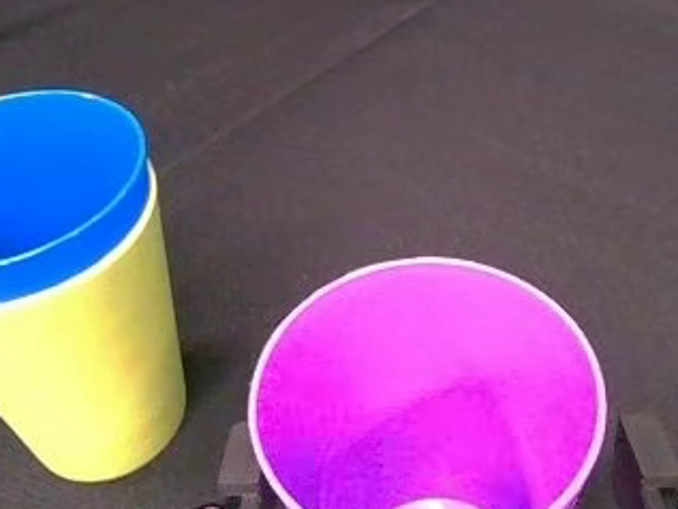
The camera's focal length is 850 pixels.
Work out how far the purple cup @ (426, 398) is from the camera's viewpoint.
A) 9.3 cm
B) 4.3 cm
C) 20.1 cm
C) 20.1 cm
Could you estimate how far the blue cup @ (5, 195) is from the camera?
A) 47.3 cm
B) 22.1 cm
B) 22.1 cm
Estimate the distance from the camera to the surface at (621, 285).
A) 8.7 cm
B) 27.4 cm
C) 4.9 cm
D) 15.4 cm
B) 27.4 cm
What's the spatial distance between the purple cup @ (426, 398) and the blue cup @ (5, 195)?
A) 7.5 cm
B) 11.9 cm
B) 11.9 cm
